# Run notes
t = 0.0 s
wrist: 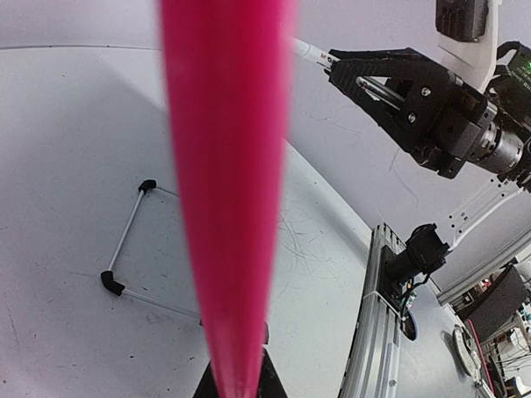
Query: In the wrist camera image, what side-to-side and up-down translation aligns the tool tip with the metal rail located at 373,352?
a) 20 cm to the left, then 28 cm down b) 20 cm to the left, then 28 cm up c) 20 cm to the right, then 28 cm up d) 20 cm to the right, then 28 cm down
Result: d) 20 cm to the right, then 28 cm down
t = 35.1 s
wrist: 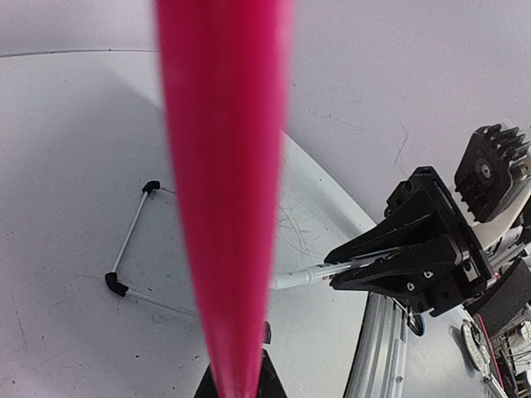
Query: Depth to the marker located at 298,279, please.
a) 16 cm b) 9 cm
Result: a) 16 cm
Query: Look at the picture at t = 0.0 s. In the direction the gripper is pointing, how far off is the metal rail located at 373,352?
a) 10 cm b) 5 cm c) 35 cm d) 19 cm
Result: d) 19 cm
